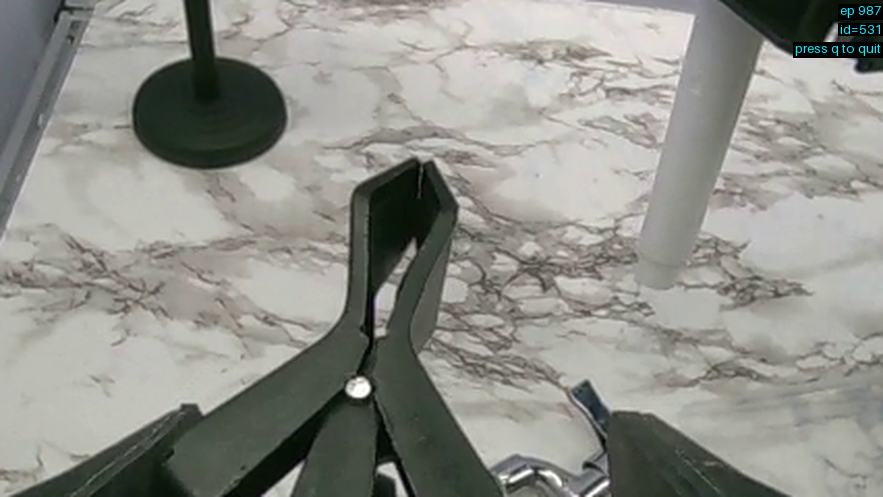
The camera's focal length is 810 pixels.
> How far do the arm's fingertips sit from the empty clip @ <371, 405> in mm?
about 19 mm
